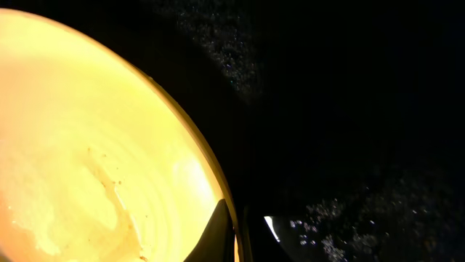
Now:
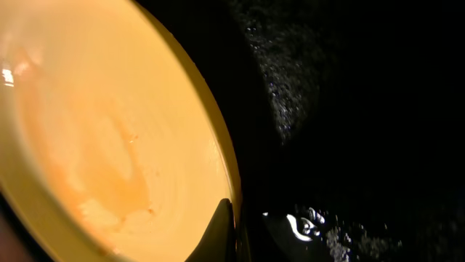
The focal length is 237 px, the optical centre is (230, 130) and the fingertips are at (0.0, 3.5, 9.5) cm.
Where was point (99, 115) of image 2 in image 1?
[75, 166]
